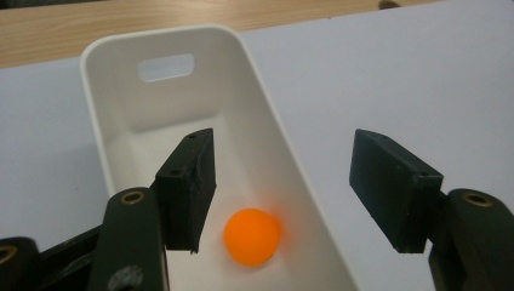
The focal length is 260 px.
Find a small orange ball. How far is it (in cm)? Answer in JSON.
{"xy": [252, 229], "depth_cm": 20.5}
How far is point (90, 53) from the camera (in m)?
0.154
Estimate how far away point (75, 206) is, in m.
0.211
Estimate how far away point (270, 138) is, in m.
0.177
